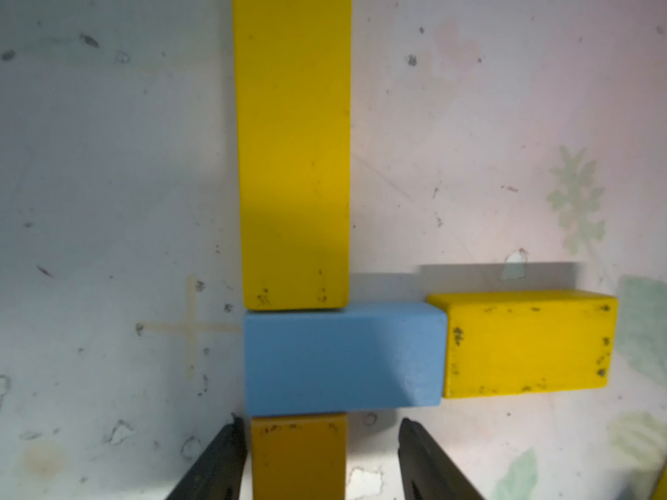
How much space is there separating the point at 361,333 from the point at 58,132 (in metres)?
0.098

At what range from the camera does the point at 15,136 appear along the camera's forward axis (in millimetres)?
74

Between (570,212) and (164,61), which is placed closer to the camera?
(164,61)

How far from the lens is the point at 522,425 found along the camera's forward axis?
106 millimetres

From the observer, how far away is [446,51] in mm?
90

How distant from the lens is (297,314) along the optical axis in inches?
3.02

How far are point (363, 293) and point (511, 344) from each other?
0.047 meters

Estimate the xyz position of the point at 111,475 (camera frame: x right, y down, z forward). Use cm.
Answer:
(-7.3, 6.9, 8.5)

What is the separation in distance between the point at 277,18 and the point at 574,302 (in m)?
0.113

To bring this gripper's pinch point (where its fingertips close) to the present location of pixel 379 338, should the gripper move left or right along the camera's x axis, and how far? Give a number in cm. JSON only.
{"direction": "right", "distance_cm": 1.7}

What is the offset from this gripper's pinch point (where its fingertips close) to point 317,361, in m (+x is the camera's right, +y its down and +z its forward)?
(-0.001, -0.026, -0.015)

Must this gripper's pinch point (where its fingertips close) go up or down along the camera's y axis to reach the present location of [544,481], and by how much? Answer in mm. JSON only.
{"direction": "down", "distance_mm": 30}

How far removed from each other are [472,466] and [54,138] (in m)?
0.169

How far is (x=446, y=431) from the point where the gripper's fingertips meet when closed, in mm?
46

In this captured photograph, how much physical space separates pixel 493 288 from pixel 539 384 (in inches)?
1.20

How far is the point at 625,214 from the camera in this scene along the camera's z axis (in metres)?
0.105

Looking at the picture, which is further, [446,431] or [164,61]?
[446,431]

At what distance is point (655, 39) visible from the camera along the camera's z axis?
101mm

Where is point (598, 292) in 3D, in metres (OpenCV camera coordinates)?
(0.097, 0.015, 0.107)

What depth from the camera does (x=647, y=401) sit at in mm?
115

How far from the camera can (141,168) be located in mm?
80

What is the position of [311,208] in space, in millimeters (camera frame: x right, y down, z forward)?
(-6, -10, 73)

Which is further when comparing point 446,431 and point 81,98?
point 446,431

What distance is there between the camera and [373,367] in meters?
0.079

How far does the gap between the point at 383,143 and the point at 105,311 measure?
0.097 meters
